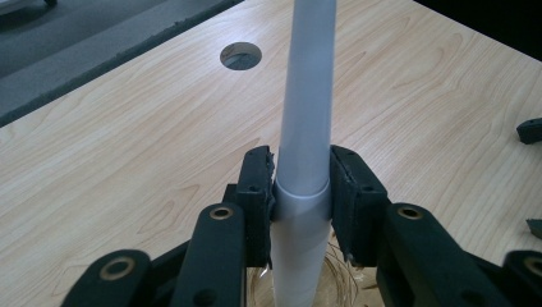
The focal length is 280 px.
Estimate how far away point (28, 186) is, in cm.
24.6
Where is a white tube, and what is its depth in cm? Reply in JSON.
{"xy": [299, 227], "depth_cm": 9.4}
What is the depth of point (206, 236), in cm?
6.3
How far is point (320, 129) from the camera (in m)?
0.09
